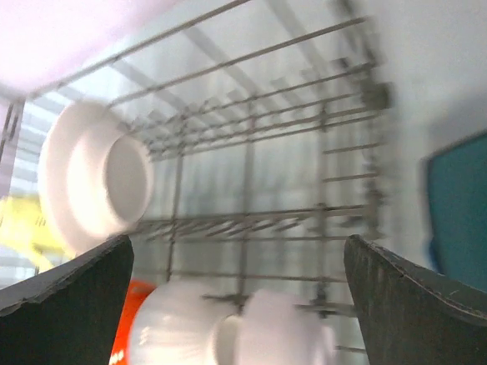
width of the white dish at 96,170 in scene: 12.6 cm
